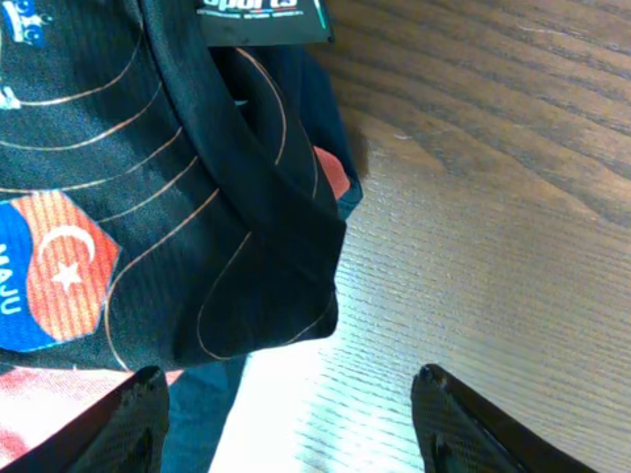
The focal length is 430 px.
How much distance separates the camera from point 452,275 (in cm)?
21.6

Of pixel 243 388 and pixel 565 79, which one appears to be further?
pixel 243 388

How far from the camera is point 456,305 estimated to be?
0.219 meters

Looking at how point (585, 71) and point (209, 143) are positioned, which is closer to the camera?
point (209, 143)

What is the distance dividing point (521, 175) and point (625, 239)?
0.189ft

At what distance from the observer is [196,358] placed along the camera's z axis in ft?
0.349

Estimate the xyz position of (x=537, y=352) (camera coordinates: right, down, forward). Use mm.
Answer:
(111, 59, 221)

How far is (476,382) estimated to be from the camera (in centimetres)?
22.6

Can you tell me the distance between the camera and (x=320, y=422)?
23.7cm

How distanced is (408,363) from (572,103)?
146 millimetres

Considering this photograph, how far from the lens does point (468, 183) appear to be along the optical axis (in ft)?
0.680

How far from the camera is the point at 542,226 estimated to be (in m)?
0.209

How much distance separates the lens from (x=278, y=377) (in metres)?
0.233

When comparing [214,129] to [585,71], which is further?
[585,71]

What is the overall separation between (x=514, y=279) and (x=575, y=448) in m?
0.099

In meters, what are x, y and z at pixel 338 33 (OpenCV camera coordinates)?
(0.010, -0.094, 0.198)

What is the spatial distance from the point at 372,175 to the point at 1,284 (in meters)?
0.157

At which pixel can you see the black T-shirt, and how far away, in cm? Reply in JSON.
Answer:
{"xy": [130, 171], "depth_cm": 10.3}
